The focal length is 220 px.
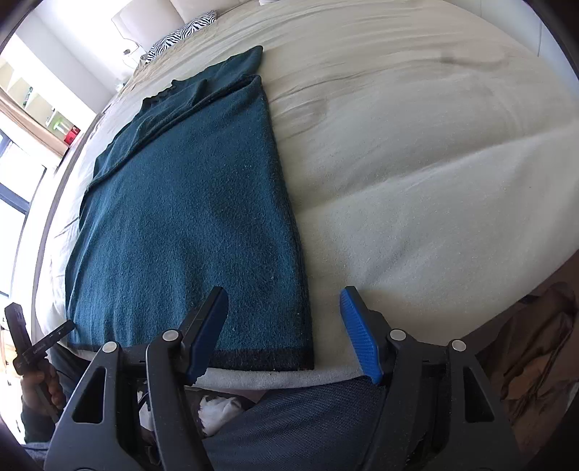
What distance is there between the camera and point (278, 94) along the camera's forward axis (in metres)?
0.23

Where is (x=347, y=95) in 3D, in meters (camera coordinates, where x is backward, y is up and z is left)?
(-0.198, 0.145, -0.067)

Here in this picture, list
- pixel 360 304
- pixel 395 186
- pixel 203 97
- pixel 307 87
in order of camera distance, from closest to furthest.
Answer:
pixel 360 304
pixel 395 186
pixel 307 87
pixel 203 97

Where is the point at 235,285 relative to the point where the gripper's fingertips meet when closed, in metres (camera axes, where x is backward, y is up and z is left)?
(-0.030, -0.002, 0.037)

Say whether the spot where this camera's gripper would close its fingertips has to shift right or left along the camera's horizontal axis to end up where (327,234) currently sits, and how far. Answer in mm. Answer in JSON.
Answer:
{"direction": "right", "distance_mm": 29}

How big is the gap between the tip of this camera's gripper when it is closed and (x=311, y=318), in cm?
2.4

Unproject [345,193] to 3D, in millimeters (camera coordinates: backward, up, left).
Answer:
(-160, 29, -45)

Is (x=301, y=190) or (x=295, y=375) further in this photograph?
(x=301, y=190)

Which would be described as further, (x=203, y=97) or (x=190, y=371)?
(x=203, y=97)

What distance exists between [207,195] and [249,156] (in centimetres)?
5.4

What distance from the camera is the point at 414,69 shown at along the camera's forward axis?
0.19 meters

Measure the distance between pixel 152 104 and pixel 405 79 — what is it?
1.706 feet

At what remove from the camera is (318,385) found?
0.389 ft

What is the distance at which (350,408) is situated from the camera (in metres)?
0.10

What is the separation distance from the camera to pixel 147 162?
0.28 m

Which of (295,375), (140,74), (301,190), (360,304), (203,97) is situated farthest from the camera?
(140,74)

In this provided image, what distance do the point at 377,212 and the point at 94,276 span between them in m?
0.37

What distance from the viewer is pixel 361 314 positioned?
0.09 m

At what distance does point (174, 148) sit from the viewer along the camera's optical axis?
26.4 cm

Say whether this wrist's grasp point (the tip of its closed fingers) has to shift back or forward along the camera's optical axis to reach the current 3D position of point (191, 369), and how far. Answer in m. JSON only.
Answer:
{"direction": "back", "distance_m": 0.068}

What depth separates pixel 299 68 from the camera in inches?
9.83

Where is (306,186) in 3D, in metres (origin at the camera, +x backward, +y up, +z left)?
(-0.173, 0.037, -0.017)

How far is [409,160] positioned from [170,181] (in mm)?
248

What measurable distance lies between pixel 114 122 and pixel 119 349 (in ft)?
2.73

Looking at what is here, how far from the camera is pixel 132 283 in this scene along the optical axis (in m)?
0.20

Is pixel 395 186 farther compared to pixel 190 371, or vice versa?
pixel 395 186

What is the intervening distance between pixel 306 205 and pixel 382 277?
0.07 metres
